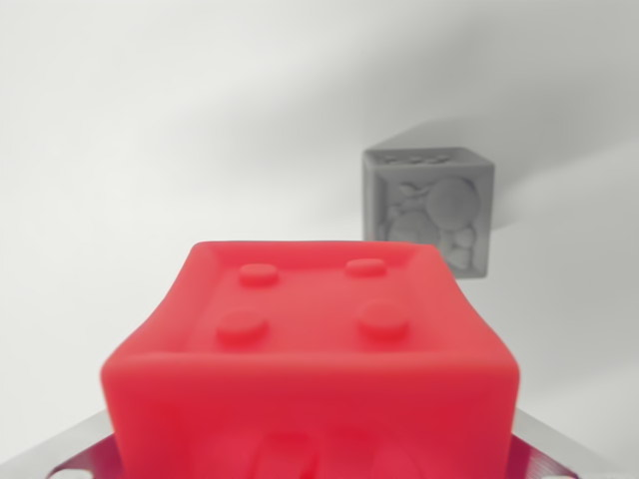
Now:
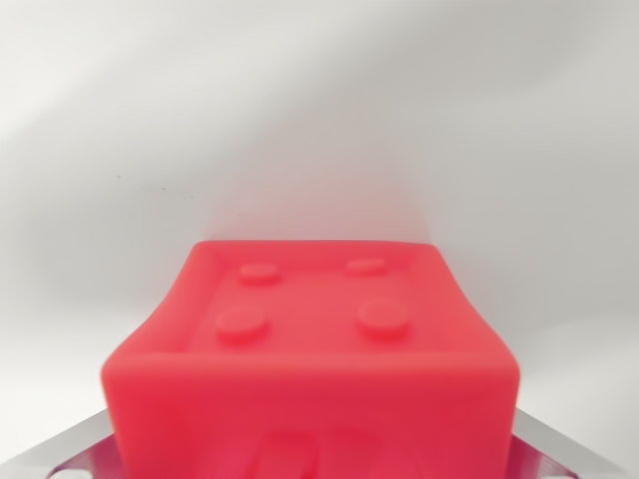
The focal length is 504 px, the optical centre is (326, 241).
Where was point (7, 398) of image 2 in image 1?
out of view
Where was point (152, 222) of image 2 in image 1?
out of view
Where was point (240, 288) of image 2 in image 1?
moved
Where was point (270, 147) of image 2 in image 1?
out of view
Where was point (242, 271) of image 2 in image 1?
moved
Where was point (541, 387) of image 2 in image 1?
[116, 230]
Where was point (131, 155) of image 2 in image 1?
out of view
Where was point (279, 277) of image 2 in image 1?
moved
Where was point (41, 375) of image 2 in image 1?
out of view
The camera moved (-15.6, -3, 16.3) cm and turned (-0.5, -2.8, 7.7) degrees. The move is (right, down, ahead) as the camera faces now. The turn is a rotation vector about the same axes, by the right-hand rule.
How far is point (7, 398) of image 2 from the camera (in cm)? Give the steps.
Match in image 1: out of view, so can't triangulate
Depth: about 12.8 cm
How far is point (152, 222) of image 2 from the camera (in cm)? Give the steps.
Match in image 1: out of view, so can't triangulate
Depth: about 11.4 cm
